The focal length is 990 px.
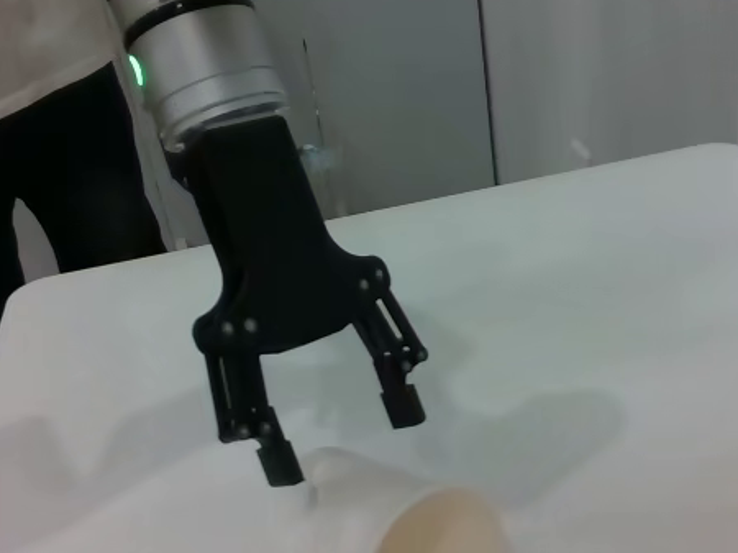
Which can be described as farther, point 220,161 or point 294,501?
point 294,501

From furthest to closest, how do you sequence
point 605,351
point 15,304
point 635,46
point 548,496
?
point 635,46 → point 15,304 → point 605,351 → point 548,496

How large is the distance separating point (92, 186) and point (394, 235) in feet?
1.933

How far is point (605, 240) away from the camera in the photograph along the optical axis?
2.367 ft

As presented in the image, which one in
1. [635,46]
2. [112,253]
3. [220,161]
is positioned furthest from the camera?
[112,253]

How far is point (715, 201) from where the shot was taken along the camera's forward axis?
29.75 inches

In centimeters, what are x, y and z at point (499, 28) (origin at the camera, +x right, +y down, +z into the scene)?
(22.0, -41.8, 168.5)

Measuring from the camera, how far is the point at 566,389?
568mm

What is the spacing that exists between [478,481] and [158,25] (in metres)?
0.273

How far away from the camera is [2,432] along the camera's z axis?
0.603 metres

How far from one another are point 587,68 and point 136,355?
779mm

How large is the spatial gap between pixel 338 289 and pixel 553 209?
40.1 centimetres

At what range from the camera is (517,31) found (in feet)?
5.087

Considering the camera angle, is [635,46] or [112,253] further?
[112,253]

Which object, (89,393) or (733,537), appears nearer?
(733,537)

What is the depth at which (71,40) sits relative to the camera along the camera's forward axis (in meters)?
1.098

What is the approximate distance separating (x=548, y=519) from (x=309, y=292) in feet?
0.565

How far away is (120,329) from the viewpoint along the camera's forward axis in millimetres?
697

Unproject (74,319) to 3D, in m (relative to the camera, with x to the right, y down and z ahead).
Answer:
(-0.210, 0.031, 0.717)

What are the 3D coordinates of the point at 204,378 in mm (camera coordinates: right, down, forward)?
(-104, 64, 628)

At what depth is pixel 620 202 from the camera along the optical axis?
77.3 cm

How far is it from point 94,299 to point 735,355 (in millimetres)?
448

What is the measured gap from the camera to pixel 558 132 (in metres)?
1.433
